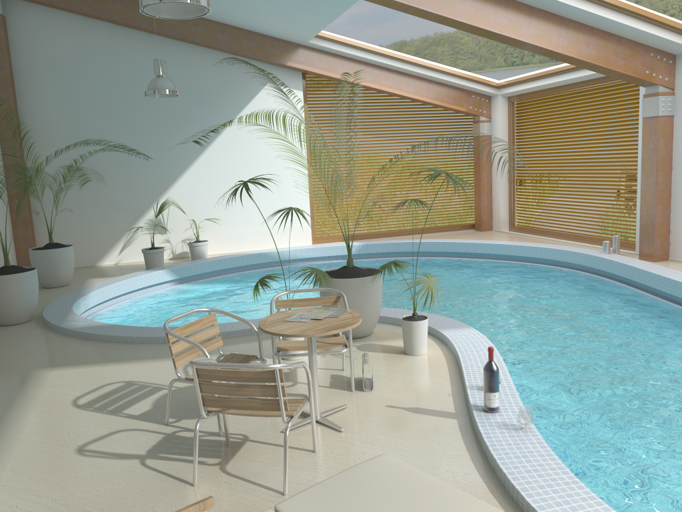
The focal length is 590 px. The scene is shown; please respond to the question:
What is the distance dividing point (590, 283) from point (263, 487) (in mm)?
7215

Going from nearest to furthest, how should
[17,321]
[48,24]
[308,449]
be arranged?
1. [308,449]
2. [17,321]
3. [48,24]

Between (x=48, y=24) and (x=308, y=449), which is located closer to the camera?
(x=308, y=449)

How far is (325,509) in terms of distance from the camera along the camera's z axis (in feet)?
7.53

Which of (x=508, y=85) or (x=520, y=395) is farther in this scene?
(x=508, y=85)

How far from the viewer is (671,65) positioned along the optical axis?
868 cm

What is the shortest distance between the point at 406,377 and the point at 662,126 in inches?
255

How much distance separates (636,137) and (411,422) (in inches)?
327

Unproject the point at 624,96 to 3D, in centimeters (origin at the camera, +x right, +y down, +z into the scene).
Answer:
(494, -278, 1029)

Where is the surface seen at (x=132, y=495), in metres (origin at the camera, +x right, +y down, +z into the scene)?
(-1.16, 1.33, 3.28)

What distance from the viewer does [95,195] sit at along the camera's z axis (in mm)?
11413

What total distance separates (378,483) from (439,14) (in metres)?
6.50

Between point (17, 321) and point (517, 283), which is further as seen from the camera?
point (517, 283)

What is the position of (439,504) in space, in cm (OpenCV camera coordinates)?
(38, 96, 228)

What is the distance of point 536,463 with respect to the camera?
3.23 m

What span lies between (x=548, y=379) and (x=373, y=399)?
1847 millimetres

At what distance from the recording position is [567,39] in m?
8.08

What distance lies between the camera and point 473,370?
4.69 meters

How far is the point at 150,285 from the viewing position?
1003cm

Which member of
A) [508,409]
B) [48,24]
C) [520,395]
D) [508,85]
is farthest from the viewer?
[508,85]

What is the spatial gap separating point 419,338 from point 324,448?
6.11ft

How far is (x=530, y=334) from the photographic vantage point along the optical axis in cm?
665

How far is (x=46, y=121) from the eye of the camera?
10993mm
